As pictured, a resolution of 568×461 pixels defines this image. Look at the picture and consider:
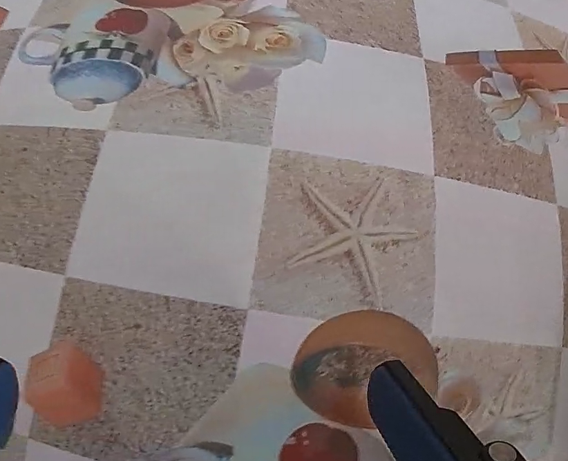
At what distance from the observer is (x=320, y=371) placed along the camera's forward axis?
0.448 ft

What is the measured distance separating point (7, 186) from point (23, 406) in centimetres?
8.9

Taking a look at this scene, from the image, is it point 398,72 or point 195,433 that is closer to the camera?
point 195,433

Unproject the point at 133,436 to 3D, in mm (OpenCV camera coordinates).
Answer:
(-47, 68, 122)

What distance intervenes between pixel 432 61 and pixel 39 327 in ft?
0.665

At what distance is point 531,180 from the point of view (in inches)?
6.62

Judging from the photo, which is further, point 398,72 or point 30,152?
point 398,72

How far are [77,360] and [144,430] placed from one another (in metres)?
0.034

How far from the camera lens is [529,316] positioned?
149 millimetres

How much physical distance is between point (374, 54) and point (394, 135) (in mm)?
43

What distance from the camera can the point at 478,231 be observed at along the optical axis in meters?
0.158

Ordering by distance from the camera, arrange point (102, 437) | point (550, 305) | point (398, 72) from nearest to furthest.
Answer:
point (102, 437)
point (550, 305)
point (398, 72)

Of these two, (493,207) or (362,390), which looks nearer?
(362,390)

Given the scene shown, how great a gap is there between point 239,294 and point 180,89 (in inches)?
3.47

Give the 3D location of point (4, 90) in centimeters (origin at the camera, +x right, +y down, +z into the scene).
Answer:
(-12.8, -6.8, 16.1)

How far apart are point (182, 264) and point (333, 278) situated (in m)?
0.053

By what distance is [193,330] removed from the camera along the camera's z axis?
0.137 meters

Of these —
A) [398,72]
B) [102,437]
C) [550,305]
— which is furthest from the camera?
[398,72]

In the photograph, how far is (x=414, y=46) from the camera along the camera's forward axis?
0.604ft

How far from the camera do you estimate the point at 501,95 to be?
0.181m

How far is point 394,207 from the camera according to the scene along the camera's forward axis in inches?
6.20

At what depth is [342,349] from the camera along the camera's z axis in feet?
0.458

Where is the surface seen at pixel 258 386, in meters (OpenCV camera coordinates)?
(-0.007, 0.051, 0.133)
